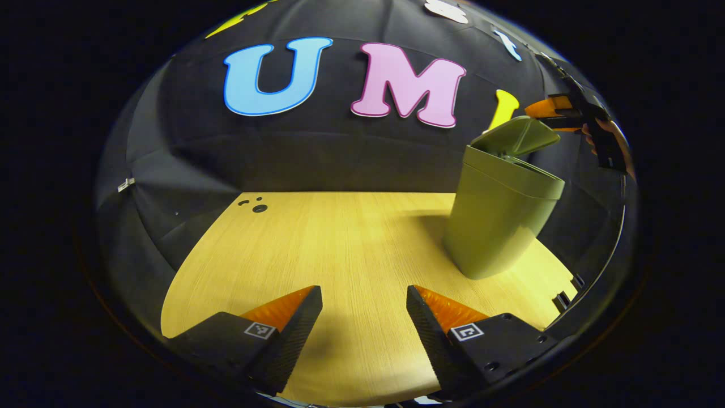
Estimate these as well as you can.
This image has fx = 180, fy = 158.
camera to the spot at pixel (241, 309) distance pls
Looks like 0.220 m.
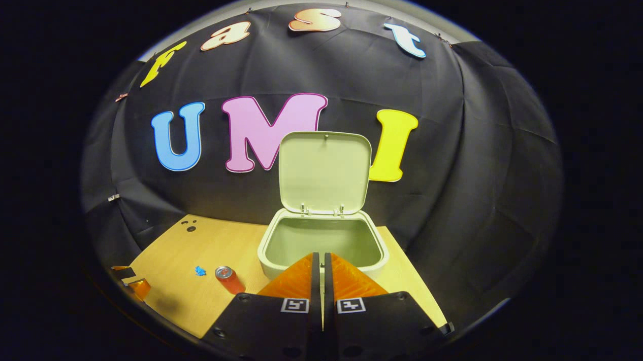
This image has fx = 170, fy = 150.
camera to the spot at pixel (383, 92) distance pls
Looks like 0.427 m.
